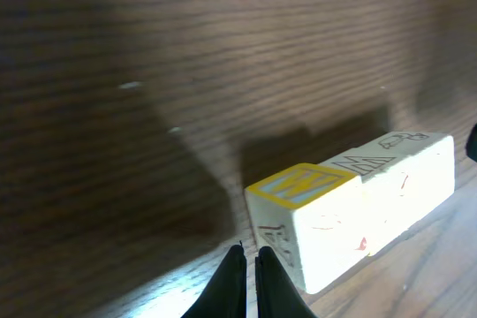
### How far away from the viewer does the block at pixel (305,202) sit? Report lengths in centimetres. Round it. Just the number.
8

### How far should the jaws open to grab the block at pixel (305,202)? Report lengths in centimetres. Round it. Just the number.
4

